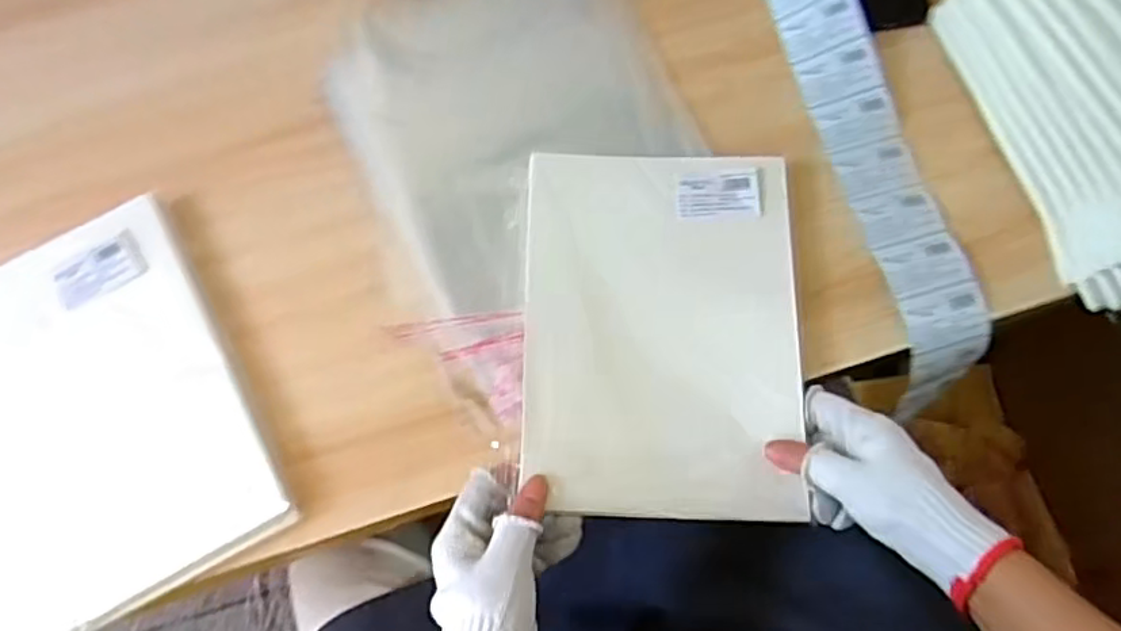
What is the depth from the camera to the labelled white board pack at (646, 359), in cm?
52.7
